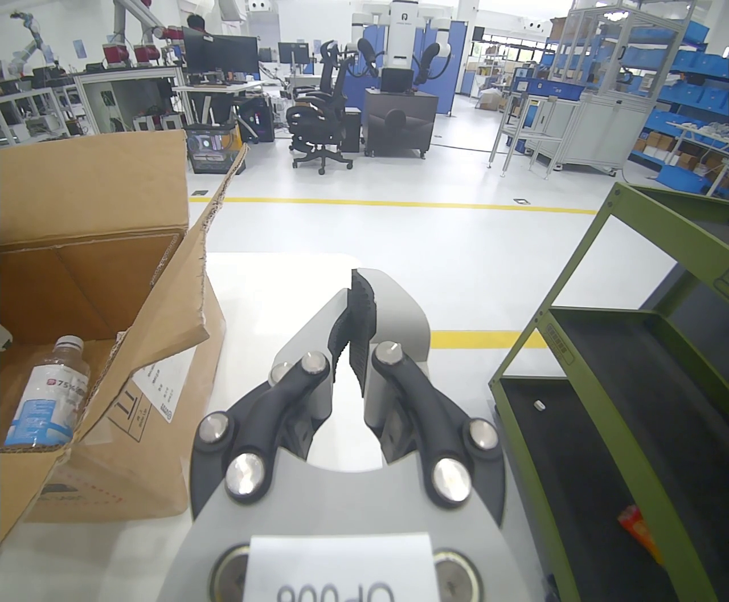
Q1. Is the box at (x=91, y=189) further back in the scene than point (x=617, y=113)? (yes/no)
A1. no

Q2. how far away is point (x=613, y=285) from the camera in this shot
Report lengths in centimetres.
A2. Roughly 151.8 centimetres from the viewpoint.

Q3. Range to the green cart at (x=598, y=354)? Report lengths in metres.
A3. I'd estimate 0.580 metres.

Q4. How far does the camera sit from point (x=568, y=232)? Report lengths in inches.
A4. Point (x=568, y=232) sits about 79.3 inches away.

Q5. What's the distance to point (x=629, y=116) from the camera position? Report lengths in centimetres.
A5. The depth is 287.9 centimetres.

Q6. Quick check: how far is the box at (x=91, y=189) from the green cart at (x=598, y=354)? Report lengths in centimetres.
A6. roughly 93.8 centimetres

